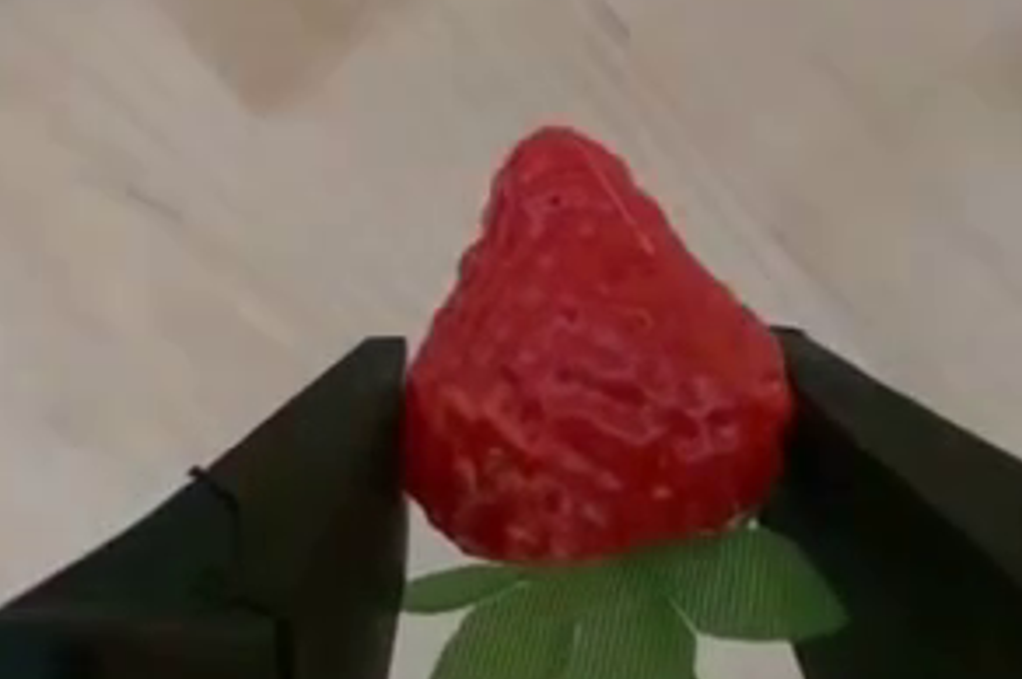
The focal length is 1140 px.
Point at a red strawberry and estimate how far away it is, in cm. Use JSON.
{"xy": [596, 379], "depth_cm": 8.4}
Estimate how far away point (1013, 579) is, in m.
0.061
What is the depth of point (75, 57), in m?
0.167
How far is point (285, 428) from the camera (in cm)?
8.3
